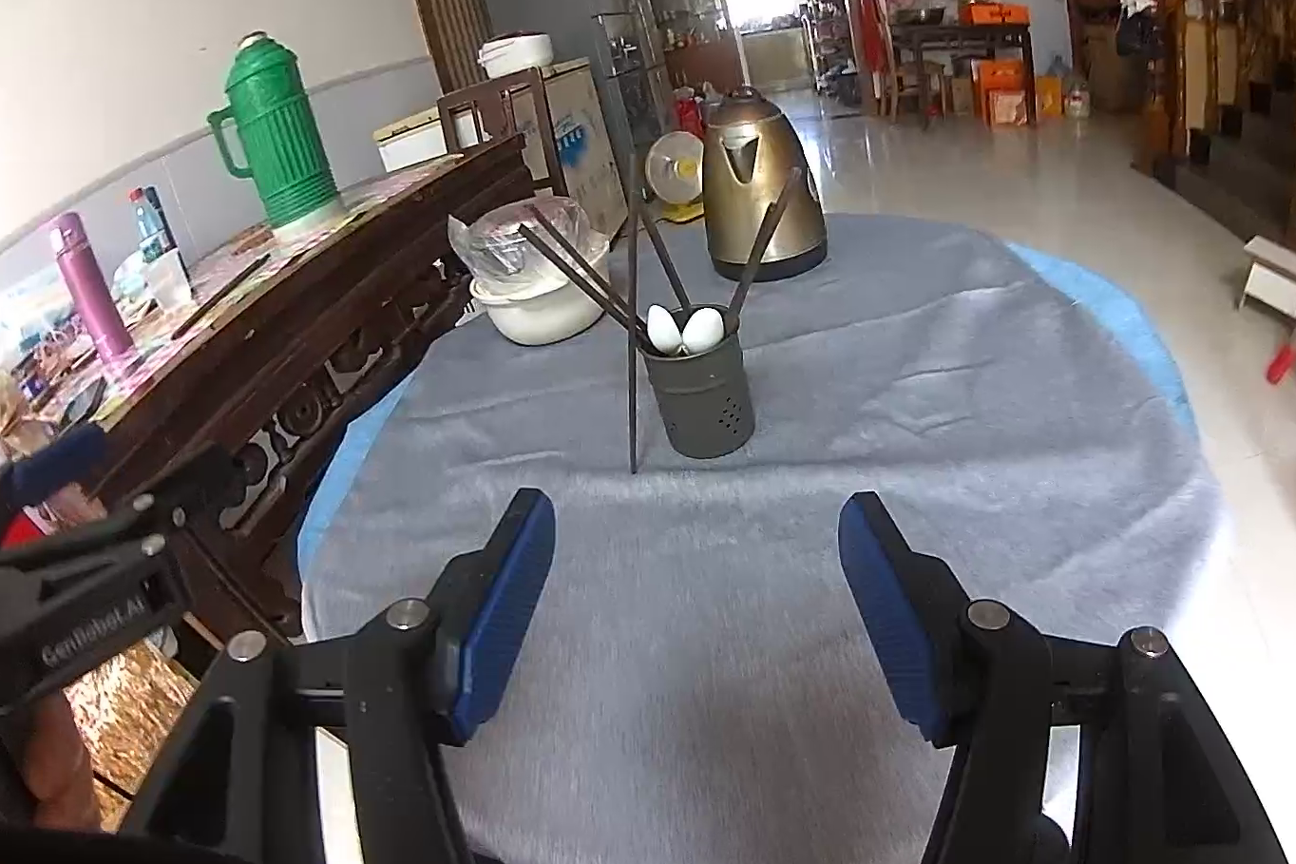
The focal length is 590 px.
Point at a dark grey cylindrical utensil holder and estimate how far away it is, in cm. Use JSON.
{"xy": [699, 393], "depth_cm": 43.1}
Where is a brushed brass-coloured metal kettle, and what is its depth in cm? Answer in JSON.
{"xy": [752, 148], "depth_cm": 64.4}
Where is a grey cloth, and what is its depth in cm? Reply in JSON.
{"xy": [699, 737], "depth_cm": 26.6}
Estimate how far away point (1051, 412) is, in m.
0.41
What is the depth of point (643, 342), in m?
0.44
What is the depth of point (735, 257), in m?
0.71
